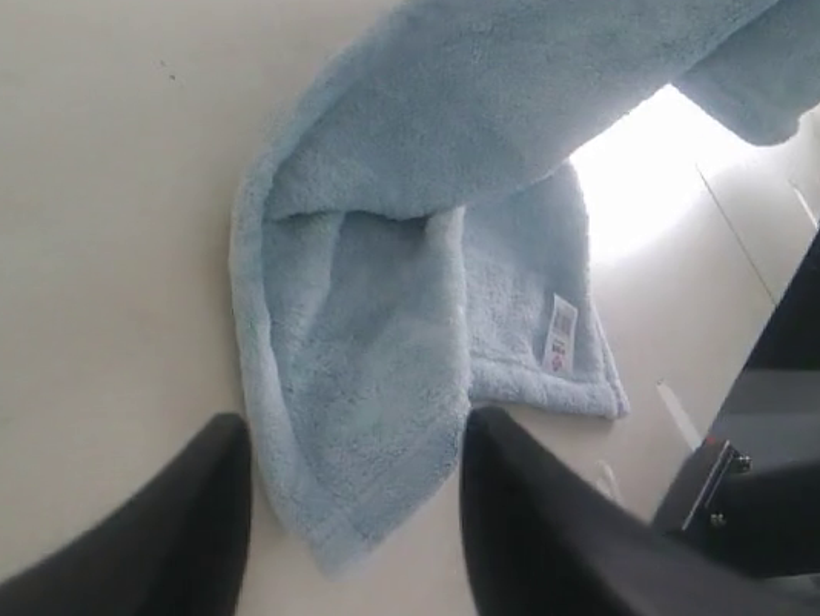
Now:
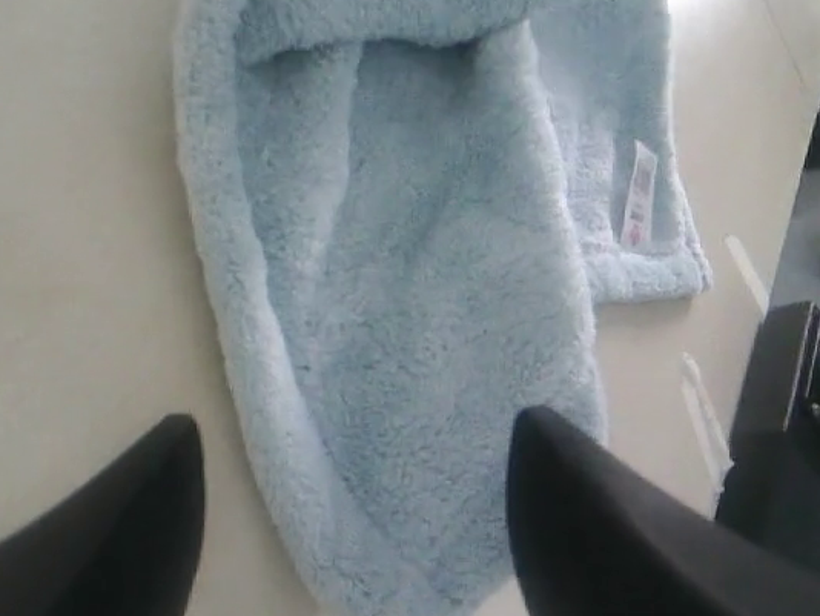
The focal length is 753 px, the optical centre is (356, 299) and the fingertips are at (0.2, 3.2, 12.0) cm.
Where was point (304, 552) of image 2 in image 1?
[274, 487]
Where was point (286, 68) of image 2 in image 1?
[298, 224]
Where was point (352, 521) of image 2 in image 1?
[306, 477]
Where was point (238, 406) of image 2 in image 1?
[246, 399]
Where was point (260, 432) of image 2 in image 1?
[256, 415]
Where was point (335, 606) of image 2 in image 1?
[289, 519]
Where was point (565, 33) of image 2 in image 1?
[507, 221]
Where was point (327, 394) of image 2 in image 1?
[302, 408]
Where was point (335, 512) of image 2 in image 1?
[296, 469]
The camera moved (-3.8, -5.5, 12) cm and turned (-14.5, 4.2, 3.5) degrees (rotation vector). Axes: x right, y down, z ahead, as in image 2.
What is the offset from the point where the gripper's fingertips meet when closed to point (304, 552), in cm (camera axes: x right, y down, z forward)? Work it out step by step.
In image 1: (274, 487)
Lens distortion: small
With the camera's turn undone = (274, 487) rotated by (14.5, -4.2, -3.5) degrees = (226, 300)
Disparity in y = 300 − 552 = -252 px
Pixels from centre = 300 − 299 = 1 px
Depth = (focal length × move down − pixels from centre × move ahead) / disparity = (753 × (-5.5) − 1 × 12) / (-252) = (-4141.5 − 12) / (-252) = -4153.5 / (-252) = 16.5 cm
Right of the camera = (x − centre x) × depth / focal length = (304 − 356) × 16.5 / 753 = -1.1 cm
Down from the camera = (y − centre y) × depth / focal length = (552 − 299) × 16.5 / 753 = 5.5 cm
From the fingertips = (right, down, depth) − fingertips = (-1.1, 5.5, 16.5) − (0.2, 3.2, 12.0) = (-1.3, 2.3, 4.5) cm
Is that point where the fingertips would close? no
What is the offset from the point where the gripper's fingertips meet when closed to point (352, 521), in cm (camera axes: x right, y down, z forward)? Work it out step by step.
In image 1: (306, 477)
Lens distortion: small
With the camera's turn undone = (306, 477) rotated by (14.5, -4.2, -3.5) degrees = (257, 288)
Disparity in y = 288 − 521 = -233 px
Pixels from centre = 288 − 299 = -11 px
Depth = (focal length × move down − pixels from centre × move ahead) / disparity = (753 × (-5.5) − (-11) × 12) / (-233) = (-4141.5 − (-132)) / (-233) = -4009.5 / (-233) = 17.2 cm
Right of the camera = (x − centre x) × depth / focal length = (352 − 356) × 17.2 / 753 = -0.1 cm
Down from the camera = (y − centre y) × depth / focal length = (521 − 299) × 17.2 / 753 = 5.1 cm
From the fingertips = (right, down, depth) − fingertips = (-0.1, 5.1, 17.2) − (0.2, 3.2, 12.0) = (-0.3, 1.9, 5.2) cm
Is that point where the fingertips would close? no
